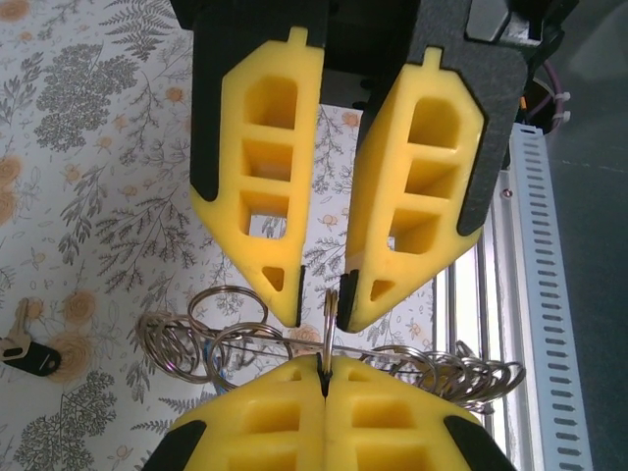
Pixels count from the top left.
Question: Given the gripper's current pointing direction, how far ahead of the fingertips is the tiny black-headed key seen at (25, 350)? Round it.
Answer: Close to 17 centimeters.

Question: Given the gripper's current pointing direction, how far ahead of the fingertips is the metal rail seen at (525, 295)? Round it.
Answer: Close to 23 centimeters.

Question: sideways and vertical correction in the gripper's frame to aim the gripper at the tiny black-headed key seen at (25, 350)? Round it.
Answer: Move the gripper 24 centimeters left and 15 centimeters down.

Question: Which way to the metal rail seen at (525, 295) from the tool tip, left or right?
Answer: I'm going with right.

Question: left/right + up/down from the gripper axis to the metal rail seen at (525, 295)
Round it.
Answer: The in-plane displacement from the gripper axis to the metal rail seen at (525, 295) amounts to 19 centimeters right and 14 centimeters down.

